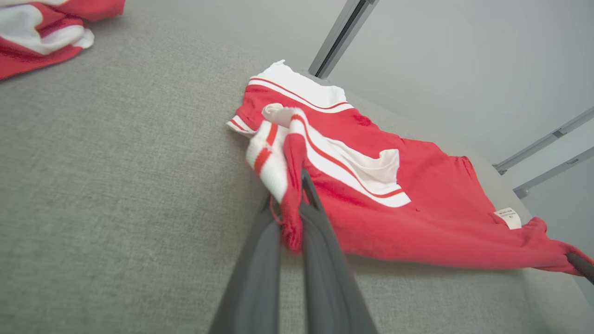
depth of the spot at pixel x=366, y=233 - 17.3 cm
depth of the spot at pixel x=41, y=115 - 15.4 cm
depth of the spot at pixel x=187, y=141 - 19.1 cm
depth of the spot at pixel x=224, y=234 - 16.1 cm
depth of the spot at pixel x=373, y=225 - 17.7 cm
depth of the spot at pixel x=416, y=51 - 66.7 cm
